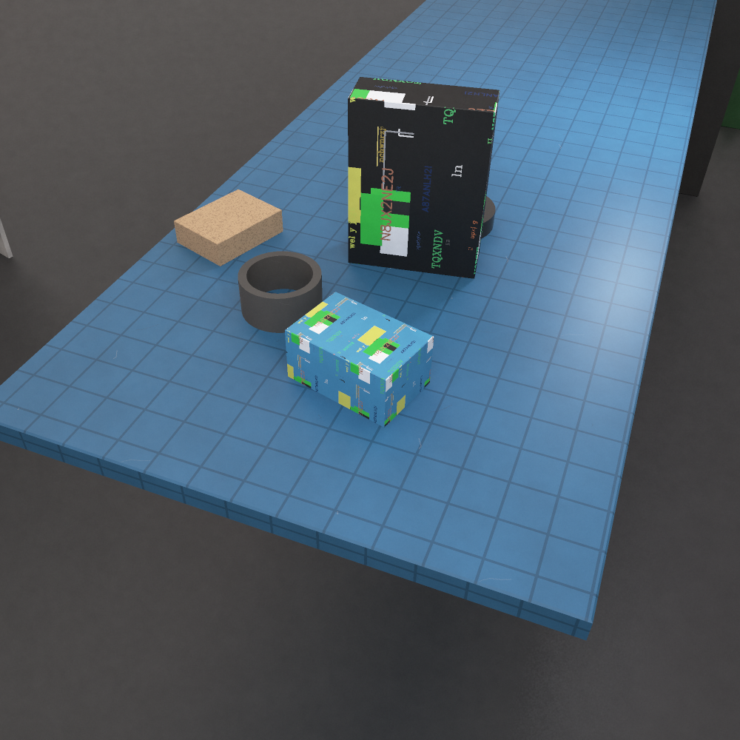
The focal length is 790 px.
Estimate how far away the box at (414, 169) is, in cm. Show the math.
Real size ≈ 22.3 cm
Endpoints: (402, 269), (425, 83)
Apparent size = √((425 − 402)² + (269 − 83)²) = 187 px
Distance = focal length × real size / apparent size = 790 × 22.3 / 187 = 94.2 cm
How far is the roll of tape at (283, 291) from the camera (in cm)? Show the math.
Real size ≈ 9.1 cm
Endpoints: (240, 295), (321, 288)
Apparent size = √((321 − 240)² + (295 − 288)²) = 81 px
Distance = focal length × real size / apparent size = 790 × 9.1 / 81 = 88.8 cm
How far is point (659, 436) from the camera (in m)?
1.86
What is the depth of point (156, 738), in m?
1.32
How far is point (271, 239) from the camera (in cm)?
105.1
